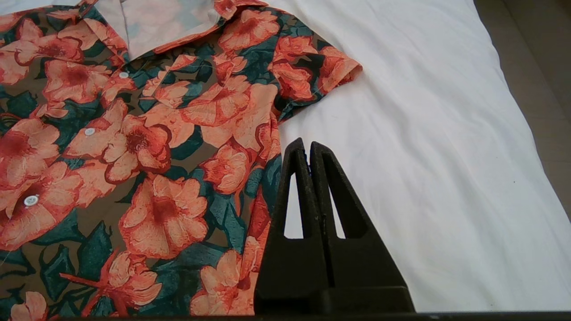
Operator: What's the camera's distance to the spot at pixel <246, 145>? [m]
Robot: 0.348 m
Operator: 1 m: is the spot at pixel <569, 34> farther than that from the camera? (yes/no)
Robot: yes
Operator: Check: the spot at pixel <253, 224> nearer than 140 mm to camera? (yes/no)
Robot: no
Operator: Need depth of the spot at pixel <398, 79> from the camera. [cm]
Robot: 41.1 cm
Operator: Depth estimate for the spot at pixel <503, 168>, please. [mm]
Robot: 332 mm
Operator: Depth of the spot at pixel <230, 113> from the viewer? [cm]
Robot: 37.5 cm
